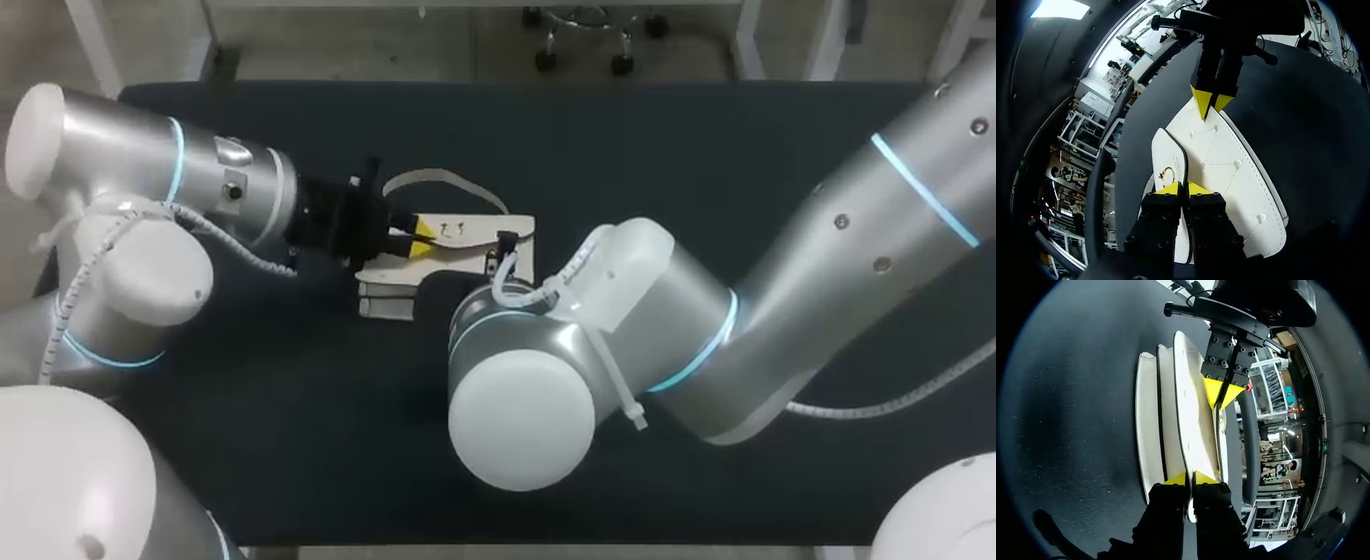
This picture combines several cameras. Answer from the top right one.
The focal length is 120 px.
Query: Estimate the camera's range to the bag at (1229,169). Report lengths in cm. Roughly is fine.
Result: 10 cm
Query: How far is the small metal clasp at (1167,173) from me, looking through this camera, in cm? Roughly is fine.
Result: 15 cm
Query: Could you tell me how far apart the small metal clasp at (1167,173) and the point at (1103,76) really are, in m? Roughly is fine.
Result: 5.84 m
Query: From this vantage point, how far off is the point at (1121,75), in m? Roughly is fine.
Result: 4.07 m
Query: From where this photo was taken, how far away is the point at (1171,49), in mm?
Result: 1135 mm
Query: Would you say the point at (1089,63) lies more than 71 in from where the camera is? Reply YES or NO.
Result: YES
